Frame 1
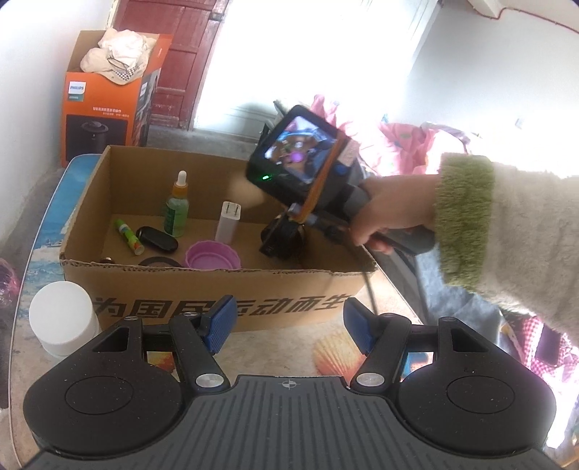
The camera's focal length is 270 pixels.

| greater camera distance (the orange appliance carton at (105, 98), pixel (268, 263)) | orange appliance carton at (105, 98) |
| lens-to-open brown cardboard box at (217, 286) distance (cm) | 21.1 |
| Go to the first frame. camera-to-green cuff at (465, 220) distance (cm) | 17.7 |
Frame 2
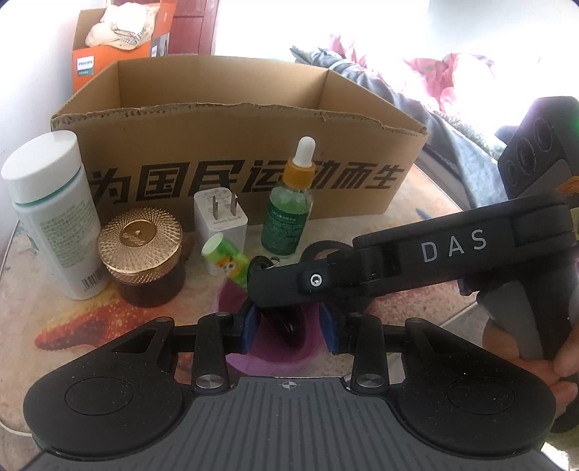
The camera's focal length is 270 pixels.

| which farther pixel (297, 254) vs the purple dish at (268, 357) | pixel (297, 254) |
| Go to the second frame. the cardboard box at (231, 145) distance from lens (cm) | 17.4 |
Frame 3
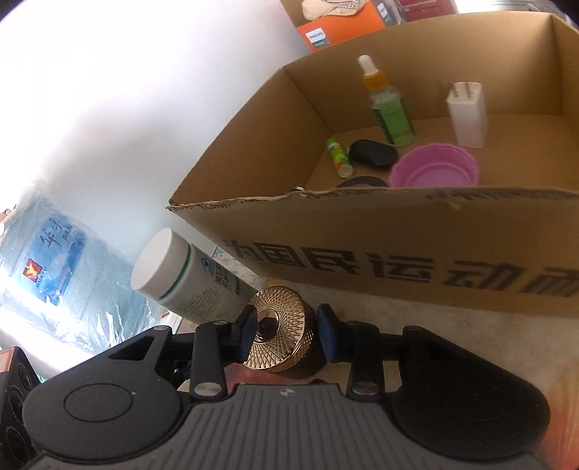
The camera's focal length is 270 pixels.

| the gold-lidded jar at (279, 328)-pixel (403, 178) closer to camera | gold-lidded jar at (279, 328) |
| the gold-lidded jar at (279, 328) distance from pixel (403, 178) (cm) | 14.8 |
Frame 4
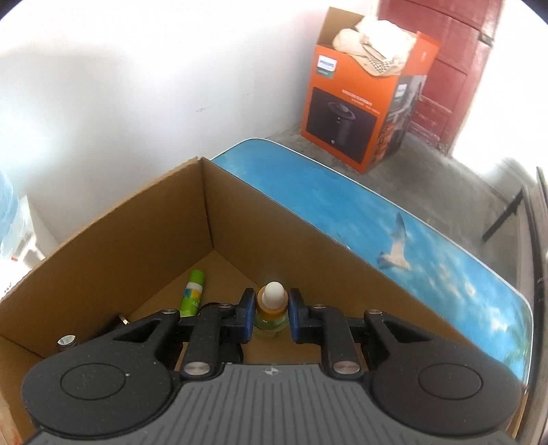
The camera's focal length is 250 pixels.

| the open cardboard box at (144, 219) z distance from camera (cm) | 16.4 |
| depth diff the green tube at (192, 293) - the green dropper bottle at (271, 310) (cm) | 7.6 |
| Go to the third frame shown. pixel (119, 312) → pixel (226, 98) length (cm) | 79.9 |
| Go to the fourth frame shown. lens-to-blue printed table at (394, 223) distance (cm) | 31.3 |
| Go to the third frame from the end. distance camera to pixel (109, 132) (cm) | 13.2 |
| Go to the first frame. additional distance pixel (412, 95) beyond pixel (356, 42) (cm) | 48.7 |
